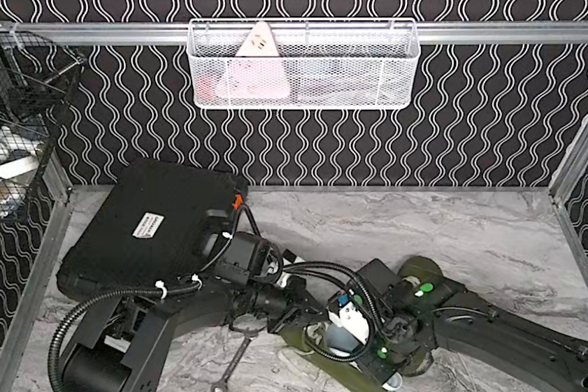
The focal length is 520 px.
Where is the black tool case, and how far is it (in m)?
(147, 235), 1.048 m
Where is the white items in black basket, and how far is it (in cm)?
(9, 156), 86.8 cm
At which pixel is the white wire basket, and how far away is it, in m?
(320, 64), 1.302 m
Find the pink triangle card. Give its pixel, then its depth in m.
(257, 70), 0.880 m
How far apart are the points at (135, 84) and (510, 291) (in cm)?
87.0
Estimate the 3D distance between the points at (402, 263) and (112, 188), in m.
0.647
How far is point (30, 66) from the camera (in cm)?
101.6
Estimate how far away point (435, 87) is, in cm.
107.0
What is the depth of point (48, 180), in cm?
122.0
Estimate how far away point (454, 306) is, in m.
0.601
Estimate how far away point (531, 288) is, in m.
1.060
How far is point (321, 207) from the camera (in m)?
1.207
